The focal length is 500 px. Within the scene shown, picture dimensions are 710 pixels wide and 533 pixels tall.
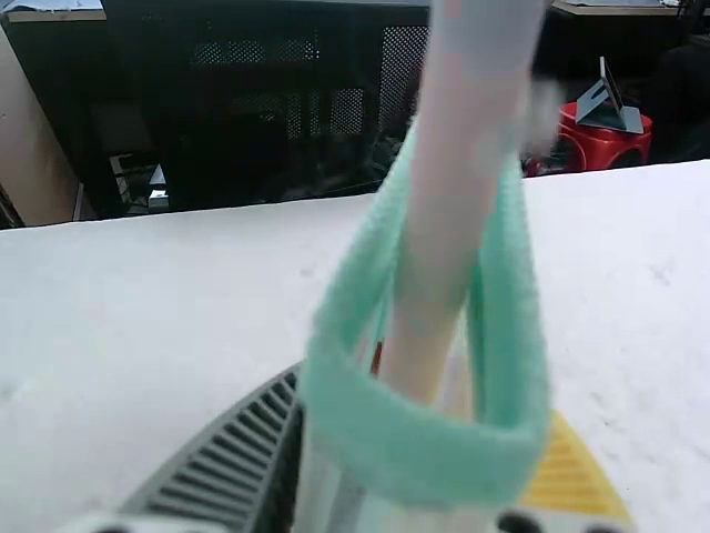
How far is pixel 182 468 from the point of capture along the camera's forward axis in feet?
0.290

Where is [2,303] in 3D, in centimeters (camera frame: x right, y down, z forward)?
(-27.2, 2.8, 38.6)

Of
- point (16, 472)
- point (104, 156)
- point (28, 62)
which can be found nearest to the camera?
point (16, 472)

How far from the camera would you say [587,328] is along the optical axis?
38.7 centimetres

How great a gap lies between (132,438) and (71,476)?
36 mm

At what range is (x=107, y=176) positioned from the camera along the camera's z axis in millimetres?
1372

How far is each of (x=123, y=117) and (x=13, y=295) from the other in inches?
43.42

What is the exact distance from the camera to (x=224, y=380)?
33.6 cm

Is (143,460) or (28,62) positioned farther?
(28,62)

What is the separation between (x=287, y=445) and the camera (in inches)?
3.97

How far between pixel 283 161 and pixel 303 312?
0.300 metres

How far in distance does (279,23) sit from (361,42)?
0.281 ft

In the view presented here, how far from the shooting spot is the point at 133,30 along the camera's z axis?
1.574ft

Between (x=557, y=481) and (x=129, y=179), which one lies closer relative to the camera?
(x=557, y=481)

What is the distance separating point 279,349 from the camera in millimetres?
359

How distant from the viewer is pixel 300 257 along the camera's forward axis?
446mm

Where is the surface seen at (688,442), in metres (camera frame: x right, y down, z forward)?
(0.205, 0.108, 0.308)

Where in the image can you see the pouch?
(422, 445)
